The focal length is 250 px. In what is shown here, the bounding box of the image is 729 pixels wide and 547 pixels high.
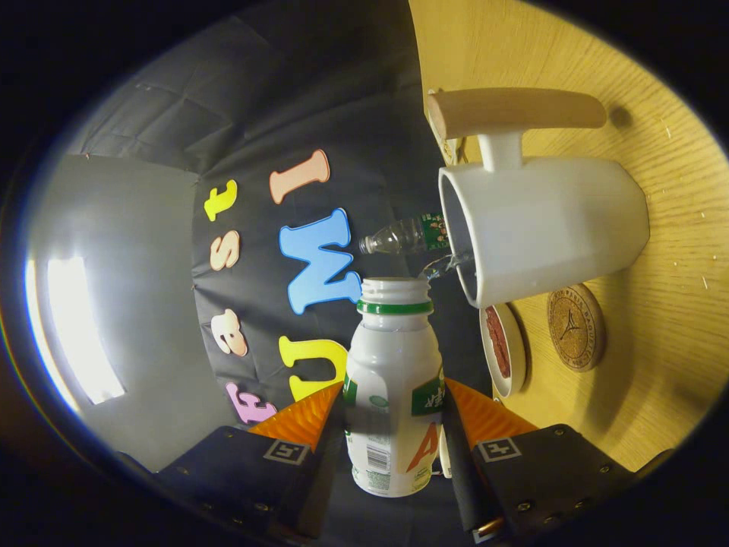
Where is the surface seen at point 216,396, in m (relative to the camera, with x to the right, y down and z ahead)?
(-0.893, 0.784, 1.073)

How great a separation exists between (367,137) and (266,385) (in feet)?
3.95

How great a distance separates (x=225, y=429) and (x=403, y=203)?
788 mm

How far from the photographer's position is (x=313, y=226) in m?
0.87

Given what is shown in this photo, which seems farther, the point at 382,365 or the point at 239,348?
the point at 239,348

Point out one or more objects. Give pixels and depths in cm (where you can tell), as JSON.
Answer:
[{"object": "clear plastic bottle", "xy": [402, 236]}, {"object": "wooden handle", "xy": [519, 110]}, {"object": "round cork coaster", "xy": [575, 327], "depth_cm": 10.9}, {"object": "small white plastic bottle", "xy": [392, 387], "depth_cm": 9.5}, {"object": "small white dish", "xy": [503, 350]}, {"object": "pale panel", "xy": [124, 228]}]

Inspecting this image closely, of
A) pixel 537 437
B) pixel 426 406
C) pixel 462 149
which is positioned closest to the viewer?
pixel 537 437

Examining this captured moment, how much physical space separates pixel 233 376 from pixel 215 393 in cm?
33.4

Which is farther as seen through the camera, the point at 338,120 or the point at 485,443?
the point at 338,120

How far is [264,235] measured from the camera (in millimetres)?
944

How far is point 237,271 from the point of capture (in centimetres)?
98.7

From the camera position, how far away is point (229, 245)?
101.8 centimetres

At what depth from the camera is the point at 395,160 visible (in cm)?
78.0

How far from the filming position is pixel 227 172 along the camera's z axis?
1.04 metres

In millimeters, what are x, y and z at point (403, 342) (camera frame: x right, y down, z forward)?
(16, 33, 100)

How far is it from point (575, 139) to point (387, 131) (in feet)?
2.92

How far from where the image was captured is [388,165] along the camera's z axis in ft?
2.59

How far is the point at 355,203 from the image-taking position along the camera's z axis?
81.8 cm
